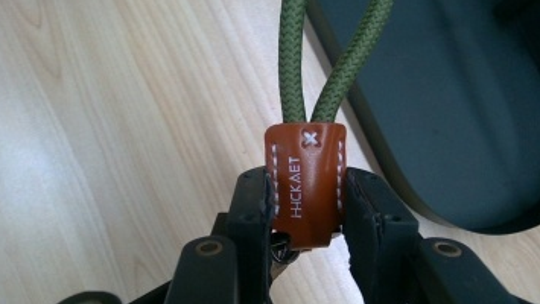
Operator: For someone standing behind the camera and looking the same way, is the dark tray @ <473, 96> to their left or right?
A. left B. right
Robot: B
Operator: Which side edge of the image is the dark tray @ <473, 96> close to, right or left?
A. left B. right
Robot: B
